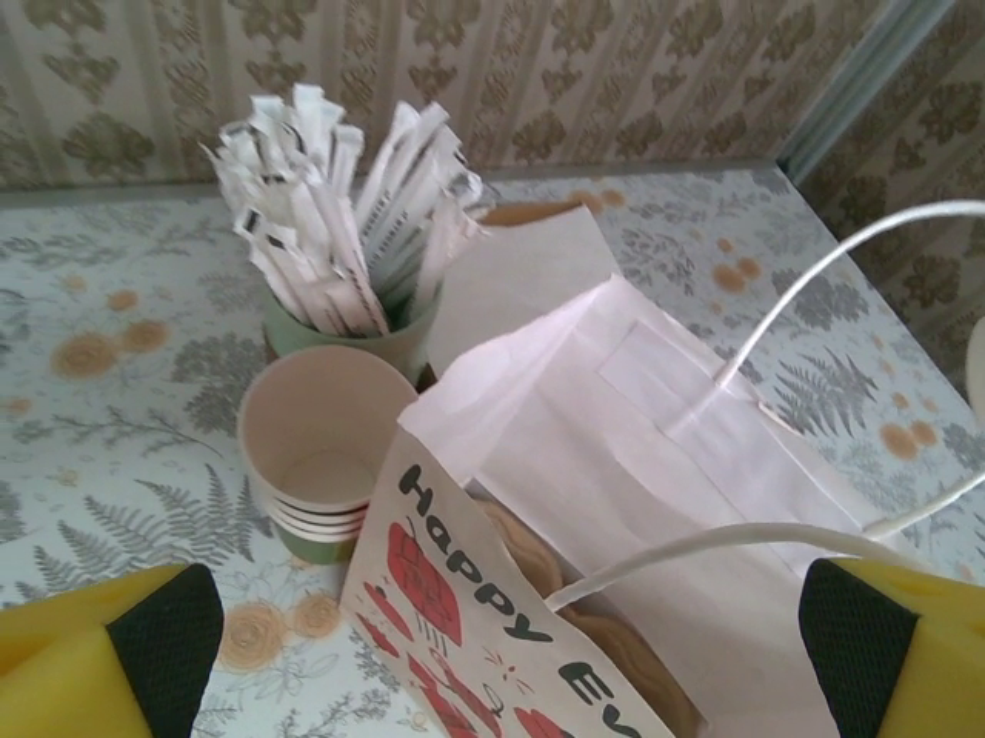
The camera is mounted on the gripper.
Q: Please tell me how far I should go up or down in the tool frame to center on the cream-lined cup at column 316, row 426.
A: For the arm to point straight at the cream-lined cup at column 316, row 426, its up/down shift in the tool frame is 117 millimetres down.
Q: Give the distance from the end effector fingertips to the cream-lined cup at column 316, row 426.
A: The cream-lined cup at column 316, row 426 is located 290 millimetres from the end effector's fingertips.
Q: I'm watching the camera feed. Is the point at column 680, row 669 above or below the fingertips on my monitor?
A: In the camera image, the point at column 680, row 669 is below the fingertips.
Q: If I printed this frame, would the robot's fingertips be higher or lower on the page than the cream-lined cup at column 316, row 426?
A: The robot's fingertips are lower in the frame.
